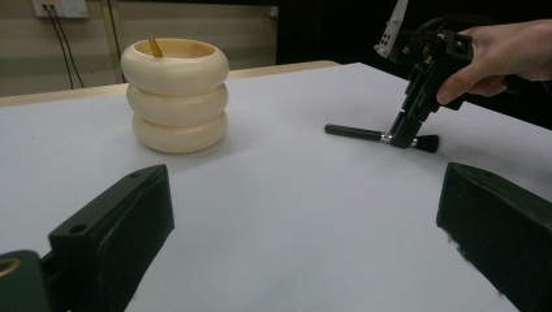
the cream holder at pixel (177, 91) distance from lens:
25.6 cm.
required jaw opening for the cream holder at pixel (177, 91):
9.6 cm.
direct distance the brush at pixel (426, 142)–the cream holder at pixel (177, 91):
29.8 cm.
